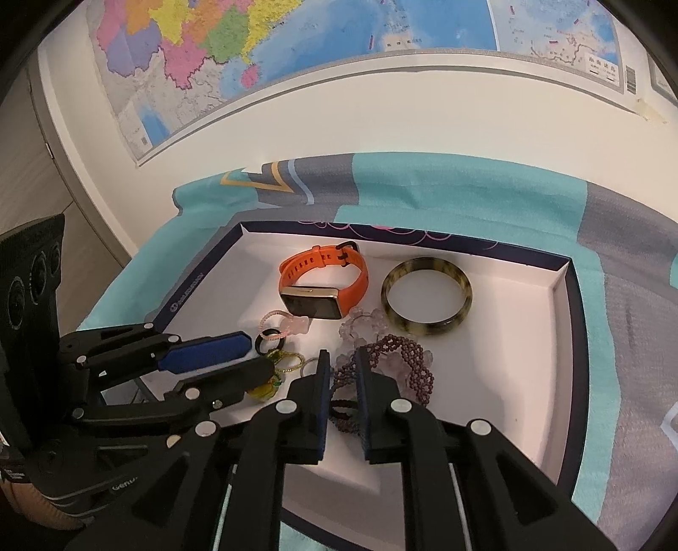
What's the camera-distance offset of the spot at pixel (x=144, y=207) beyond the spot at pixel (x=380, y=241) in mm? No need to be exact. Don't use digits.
Four hundred fifty-one millimetres
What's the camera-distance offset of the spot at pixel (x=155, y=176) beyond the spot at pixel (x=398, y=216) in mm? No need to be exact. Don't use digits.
Two hundred twenty-nine millimetres
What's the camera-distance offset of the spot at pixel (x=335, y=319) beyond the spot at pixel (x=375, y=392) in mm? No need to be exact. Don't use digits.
Eighty-six millimetres
